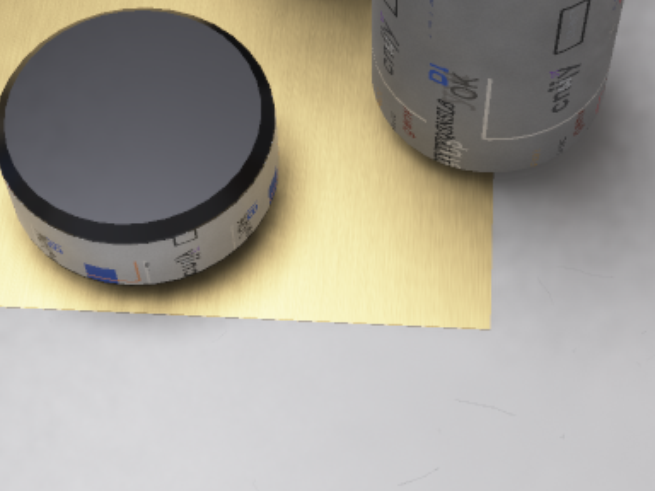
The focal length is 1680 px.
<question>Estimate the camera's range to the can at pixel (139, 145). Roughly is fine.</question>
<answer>0.50 m</answer>
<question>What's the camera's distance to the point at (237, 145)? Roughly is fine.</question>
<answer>0.50 m</answer>
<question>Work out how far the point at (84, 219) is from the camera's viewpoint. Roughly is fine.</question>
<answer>0.49 m</answer>
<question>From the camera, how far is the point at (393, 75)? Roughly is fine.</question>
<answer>0.51 m</answer>
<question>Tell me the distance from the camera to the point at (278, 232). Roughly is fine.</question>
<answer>0.53 m</answer>
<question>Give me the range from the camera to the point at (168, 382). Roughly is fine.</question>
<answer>0.50 m</answer>
